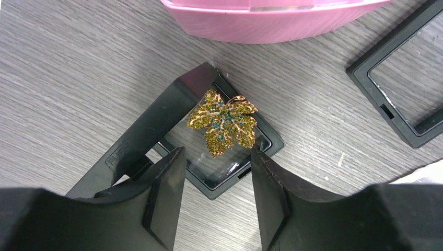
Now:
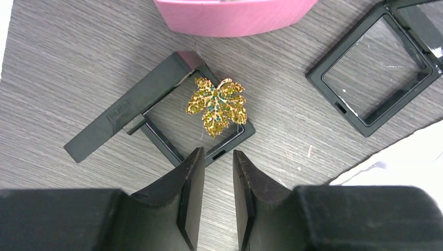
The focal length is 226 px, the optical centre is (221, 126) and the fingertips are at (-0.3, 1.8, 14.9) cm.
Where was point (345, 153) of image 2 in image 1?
[384, 165]
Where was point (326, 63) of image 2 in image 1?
[375, 57]
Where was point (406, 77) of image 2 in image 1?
out of view
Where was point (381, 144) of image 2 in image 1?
[429, 157]
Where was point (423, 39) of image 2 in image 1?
out of view
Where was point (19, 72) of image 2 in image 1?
[14, 51]
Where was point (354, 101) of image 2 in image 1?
[404, 104]
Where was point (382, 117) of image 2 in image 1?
[438, 126]
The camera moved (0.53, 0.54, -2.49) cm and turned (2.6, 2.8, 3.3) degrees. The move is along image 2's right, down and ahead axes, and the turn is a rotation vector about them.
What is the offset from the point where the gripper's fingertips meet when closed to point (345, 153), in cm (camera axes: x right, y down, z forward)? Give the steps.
Match in image 1: (384, 165)
Lens distortion: small
Without the rotation = (384, 165) rotated by (-2.6, -2.8, -3.3) degrees = (371, 165)
Shift in x = 371 - 345 = 26 px
Pixels from centre = 371 - 221 = 150 px
Depth = (focal length × move right - pixels from centre × move ahead) / shift = (226 × 0.53 - 150 × (-2.49)) / 26 = (119.78 - (-373.5)) / 26 = 493.28 / 26 = 19.0 cm
Right of the camera ≈ 10.5 cm
Down from the camera ≈ 2.4 cm
Offset = (right, down, depth) - fingertips = (10.5, 2.4, 19.0) - (-0.3, 1.8, 14.9) = (10.8, 0.6, 4.1) cm
Between the fingers? no
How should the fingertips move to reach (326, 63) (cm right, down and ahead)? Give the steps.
Match in image 1: (375, 57)
Lens distortion: small
Without the rotation = (375, 57) rotated by (-2.6, -2.8, -3.3) degrees = (354, 62)
Shift in x = 354 - 326 = 28 px
Pixels from centre = 354 - 221 = 133 px
Depth = (focal length × move right - pixels from centre × move ahead) / shift = (226 × 0.53 - 133 × (-2.49)) / 28 = (119.78 - (-331.17)) / 28 = 450.95 / 28 = 16.1 cm
Right of the camera = (x - centre x) × depth / focal length = (326 - 221) × 16.1 / 226 = 7.5 cm
Down from the camera = (y - centre y) × depth / focal length = (63 - 126) × 16.1 / 226 = -4.5 cm
Offset = (right, down, depth) - fingertips = (7.5, -4.5, 16.1) - (-0.3, 1.8, 14.9) = (7.8, -6.3, 1.2) cm
Between the fingers? no
